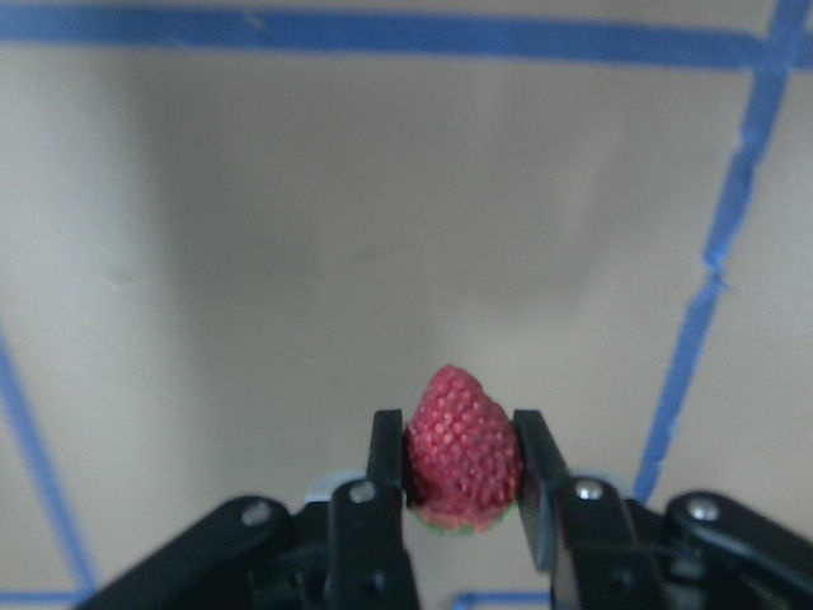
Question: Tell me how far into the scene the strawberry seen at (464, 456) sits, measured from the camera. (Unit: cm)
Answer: 13.0

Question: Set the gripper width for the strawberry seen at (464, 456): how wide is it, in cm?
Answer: 2.5

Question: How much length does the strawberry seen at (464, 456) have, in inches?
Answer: 1.4

